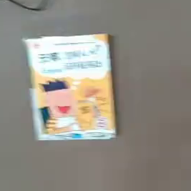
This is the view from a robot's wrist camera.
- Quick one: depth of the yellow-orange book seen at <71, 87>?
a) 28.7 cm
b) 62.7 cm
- b)
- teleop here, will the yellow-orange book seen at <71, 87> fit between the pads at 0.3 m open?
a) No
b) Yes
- b)
